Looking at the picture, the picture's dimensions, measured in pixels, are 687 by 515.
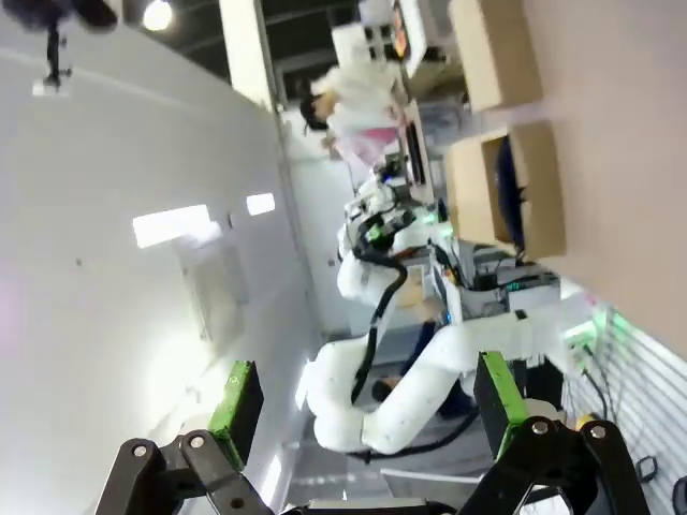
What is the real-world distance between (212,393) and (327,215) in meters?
3.364

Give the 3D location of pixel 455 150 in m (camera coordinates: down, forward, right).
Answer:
(-0.283, 0.916, 0.277)

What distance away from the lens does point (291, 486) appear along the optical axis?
3458 millimetres

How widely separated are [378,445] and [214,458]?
840mm

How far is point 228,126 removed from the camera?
11.981ft

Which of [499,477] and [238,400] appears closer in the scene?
[499,477]

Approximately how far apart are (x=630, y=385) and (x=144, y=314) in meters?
2.215

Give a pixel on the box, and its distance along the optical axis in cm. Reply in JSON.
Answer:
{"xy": [542, 188], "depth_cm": 61.7}

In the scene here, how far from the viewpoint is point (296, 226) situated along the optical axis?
17.769ft

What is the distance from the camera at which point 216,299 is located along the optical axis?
2.898 metres

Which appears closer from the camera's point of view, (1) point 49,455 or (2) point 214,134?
(1) point 49,455

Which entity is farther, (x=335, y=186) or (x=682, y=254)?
(x=335, y=186)

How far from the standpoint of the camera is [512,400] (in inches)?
4.09

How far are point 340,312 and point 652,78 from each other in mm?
5384

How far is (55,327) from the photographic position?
135.5 cm

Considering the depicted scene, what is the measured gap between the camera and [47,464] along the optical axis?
1111mm

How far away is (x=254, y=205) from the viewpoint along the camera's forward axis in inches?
160.04

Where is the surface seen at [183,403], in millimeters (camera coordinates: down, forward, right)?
(857, 2182, -992)
